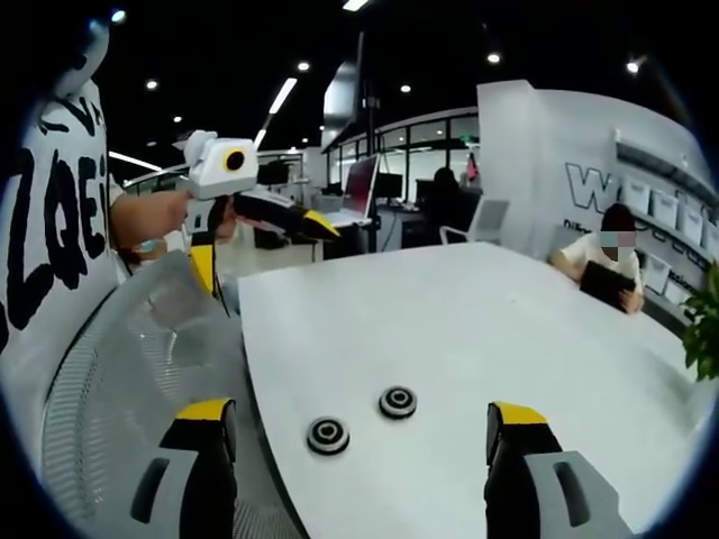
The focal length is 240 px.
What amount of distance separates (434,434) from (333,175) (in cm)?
513.5

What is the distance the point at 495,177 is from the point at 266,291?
8.093ft

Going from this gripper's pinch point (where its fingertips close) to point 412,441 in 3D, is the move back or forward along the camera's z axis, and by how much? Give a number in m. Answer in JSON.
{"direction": "forward", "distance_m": 0.085}

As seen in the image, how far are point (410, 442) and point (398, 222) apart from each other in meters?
1.979

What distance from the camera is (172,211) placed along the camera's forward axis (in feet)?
0.714

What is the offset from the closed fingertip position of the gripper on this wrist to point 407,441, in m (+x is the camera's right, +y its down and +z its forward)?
(0.044, 0.105, 0.085)

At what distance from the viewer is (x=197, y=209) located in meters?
0.194

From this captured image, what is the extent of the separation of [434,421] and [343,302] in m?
0.311

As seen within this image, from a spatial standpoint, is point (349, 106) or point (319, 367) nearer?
point (319, 367)

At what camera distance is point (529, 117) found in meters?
1.507

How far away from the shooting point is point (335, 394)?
0.273 meters

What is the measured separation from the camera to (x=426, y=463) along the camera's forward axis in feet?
0.605

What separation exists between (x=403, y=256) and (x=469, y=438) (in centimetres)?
65.3

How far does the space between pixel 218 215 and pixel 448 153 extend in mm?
3479

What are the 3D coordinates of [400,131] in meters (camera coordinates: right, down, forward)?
(0.652, -2.607, 3.388)

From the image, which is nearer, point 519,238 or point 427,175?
point 519,238

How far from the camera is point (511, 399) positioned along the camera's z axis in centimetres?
25.0

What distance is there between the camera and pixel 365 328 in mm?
409

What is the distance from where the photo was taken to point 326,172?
4.575 m

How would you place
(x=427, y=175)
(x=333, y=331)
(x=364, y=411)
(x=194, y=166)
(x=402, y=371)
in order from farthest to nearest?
(x=427, y=175)
(x=333, y=331)
(x=402, y=371)
(x=364, y=411)
(x=194, y=166)

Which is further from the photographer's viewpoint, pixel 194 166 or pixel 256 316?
pixel 256 316

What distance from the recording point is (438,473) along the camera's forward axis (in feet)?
0.563

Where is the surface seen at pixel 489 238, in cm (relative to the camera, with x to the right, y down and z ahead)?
(101.6, -37.5, 168.2)

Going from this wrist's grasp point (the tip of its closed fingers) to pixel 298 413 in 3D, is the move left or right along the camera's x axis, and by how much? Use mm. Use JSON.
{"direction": "left", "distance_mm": 78}

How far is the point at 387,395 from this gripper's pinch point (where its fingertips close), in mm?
143

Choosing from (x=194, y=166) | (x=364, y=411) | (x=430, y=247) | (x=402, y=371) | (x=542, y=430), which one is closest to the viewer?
(x=542, y=430)

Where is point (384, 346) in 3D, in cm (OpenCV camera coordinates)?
(3.6, 9.7, 36.7)
